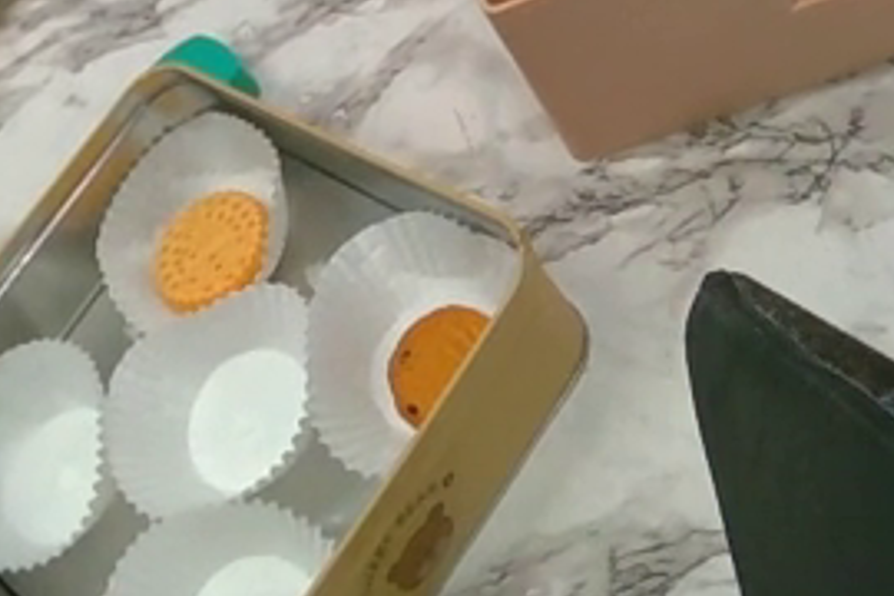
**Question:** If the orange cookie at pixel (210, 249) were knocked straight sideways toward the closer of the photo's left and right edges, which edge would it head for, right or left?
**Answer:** left

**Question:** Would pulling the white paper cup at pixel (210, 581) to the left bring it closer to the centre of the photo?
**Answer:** no

